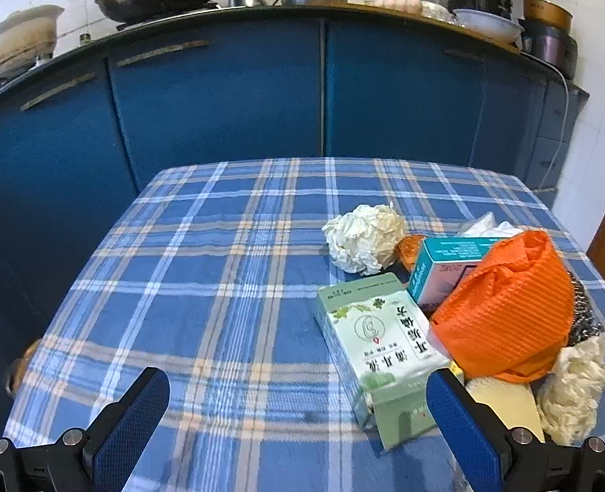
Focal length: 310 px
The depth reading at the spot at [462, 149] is 73.3 cm.
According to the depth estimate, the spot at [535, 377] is 12.6 cm from the camera.
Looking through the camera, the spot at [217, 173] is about 39.8 cm away.
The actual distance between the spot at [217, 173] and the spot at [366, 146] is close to 36.7 cm.
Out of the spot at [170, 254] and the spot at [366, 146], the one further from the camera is the spot at [366, 146].
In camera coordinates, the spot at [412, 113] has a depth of 62.0 cm.
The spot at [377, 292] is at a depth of 18.3 cm.
